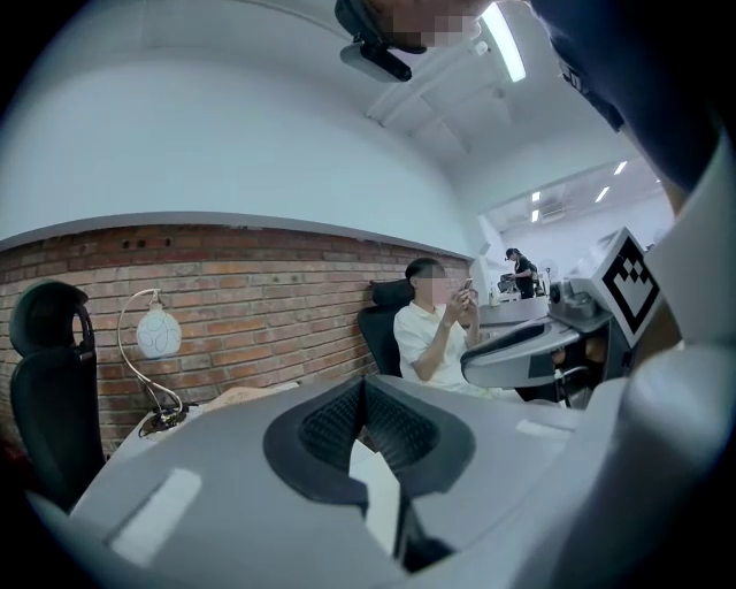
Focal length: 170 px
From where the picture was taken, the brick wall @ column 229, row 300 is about 23.0 inches away.
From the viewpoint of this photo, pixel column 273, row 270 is 28.1 inches away.
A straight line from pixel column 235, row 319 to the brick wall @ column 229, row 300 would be 3.0 inches long.
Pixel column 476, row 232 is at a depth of 88.1 inches.
